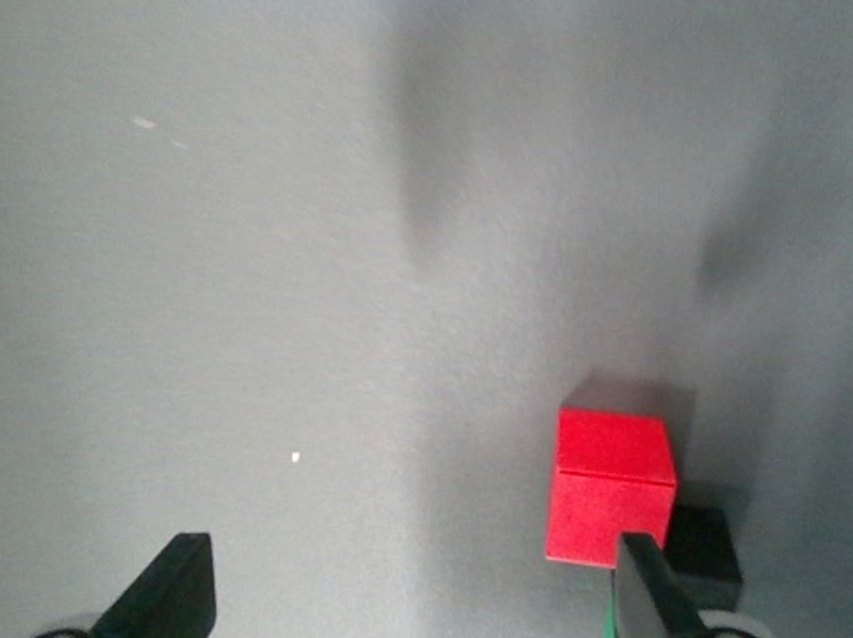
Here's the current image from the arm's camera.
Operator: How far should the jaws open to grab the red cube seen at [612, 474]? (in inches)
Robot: 1.3in
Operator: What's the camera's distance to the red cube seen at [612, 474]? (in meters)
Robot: 0.192m
